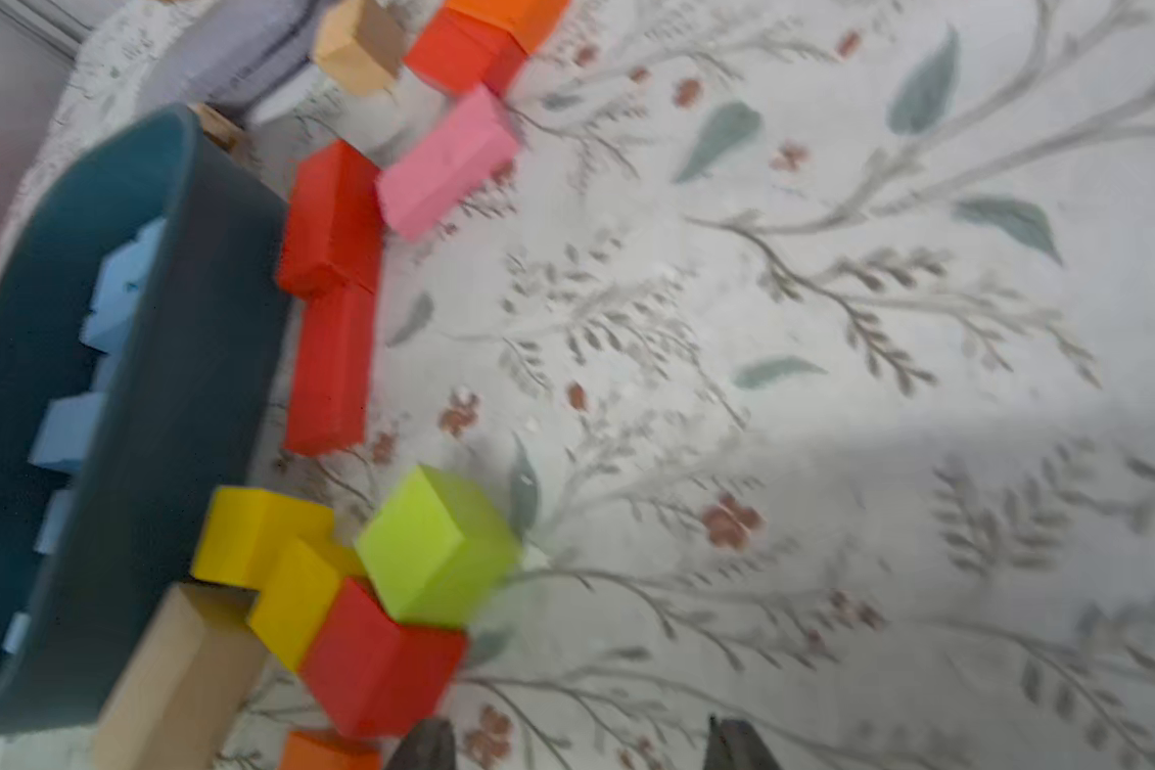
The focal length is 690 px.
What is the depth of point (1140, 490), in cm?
13.7
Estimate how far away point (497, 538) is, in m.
0.199
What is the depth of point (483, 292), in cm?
25.5
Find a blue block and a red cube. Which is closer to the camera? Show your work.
Blue block: pixel (66, 427), depth ≈ 32.1 cm
Red cube: pixel (379, 667), depth ≈ 18.3 cm
Compare the depths: 18.3 < 32.1
Answer: red cube
